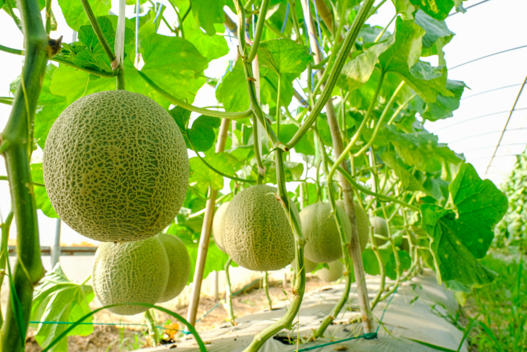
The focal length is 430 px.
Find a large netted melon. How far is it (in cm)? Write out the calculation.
Pixel: (116, 166)
Endpoints: (93, 93), (137, 239)
Apparent span = sqrt((137 - 93)^2 + (239 - 93)^2) = 152 px
Real span: about 15.9 cm
Depth = focal length * real span / apparent span = 430 * 15.9 / 152 = 45.0 cm
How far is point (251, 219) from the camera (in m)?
0.650
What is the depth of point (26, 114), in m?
0.373
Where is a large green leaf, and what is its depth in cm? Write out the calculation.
Pixel: (464, 227)
Endpoints: (454, 279), (473, 167)
Apparent span = sqrt((473 - 454)^2 + (279 - 167)^2) = 114 px
Real span: about 19.5 cm
Depth = focal length * real span / apparent span = 430 * 19.5 / 114 = 73.6 cm
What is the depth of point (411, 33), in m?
0.705
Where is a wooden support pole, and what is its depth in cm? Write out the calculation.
Pixel: (205, 233)
Endpoints: (190, 323), (226, 118)
Apparent span = sqrt((226 - 190)^2 + (323 - 118)^2) = 208 px
Real span: about 42.3 cm
Depth = focal length * real span / apparent span = 430 * 42.3 / 208 = 87.4 cm
